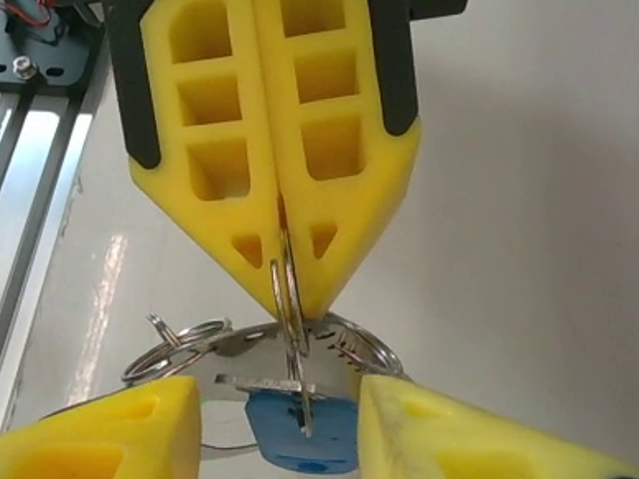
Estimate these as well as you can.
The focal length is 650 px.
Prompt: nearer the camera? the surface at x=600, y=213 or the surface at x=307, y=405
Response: the surface at x=307, y=405

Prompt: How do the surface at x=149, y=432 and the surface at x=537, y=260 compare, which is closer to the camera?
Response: the surface at x=149, y=432

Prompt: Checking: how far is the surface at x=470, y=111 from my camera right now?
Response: roughly 360 mm

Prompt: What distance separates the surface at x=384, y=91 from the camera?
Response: roughly 109 mm

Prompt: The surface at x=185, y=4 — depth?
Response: roughly 107 mm

